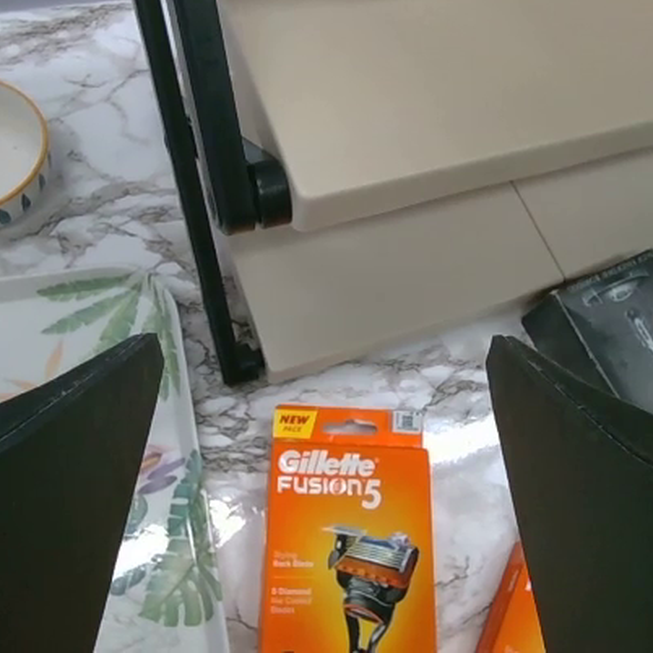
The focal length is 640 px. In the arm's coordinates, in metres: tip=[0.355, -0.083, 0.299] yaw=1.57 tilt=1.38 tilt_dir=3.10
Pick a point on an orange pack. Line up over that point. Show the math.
Orange pack: at (348, 567)
Going straight down, the gripper lands at: (268, 510)
Error right in the picture: about 0.048 m
Error up in the picture: about -0.031 m
Picture right, in the arm's axes = (cos(yaw), sin(yaw)) = (cos(1.57), sin(1.57)) = (0.001, 1.000)
Picture up, in the arm's axes = (-sin(yaw), cos(yaw)) = (-1.000, 0.001)
Move = error right * picture right + error up * picture up = 0.048 * (0.001, 1.000) + (-0.031) * (-1.000, 0.001) = (0.031, 0.048) m
New position = tip + move = (0.355, -0.083) + (0.031, 0.048) = (0.386, -0.035) m
Distance to move = sqrt(0.031^2 + 0.048^2) = 0.057 m
Lined up before moving (within 0.02 m)? 0.057 >= 0.02, so no
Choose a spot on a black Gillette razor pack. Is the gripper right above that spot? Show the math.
Black Gillette razor pack: at (622, 328)
Going straight down, the gripper lands at: (268, 510)
Error right in the picture: about 0.232 m
Error up in the picture: about 0.116 m
Picture right, in the arm's axes = (cos(yaw), sin(yaw)) = (cos(1.57), sin(1.57)) = (0.001, 1.000)
Picture up, in the arm's axes = (-sin(yaw), cos(yaw)) = (-1.000, 0.001)
Move = error right * picture right + error up * picture up = 0.232 * (0.001, 1.000) + 0.116 * (-1.000, 0.001) = (-0.116, 0.232) m
New position = tip + move = (0.355, -0.083) + (-0.116, 0.232) = (0.239, 0.149) m
Distance to move = sqrt((-0.116)^2 + 0.232^2) = 0.259 m
Lined up (within 0.02 m)? 0.259 >= 0.02, so no
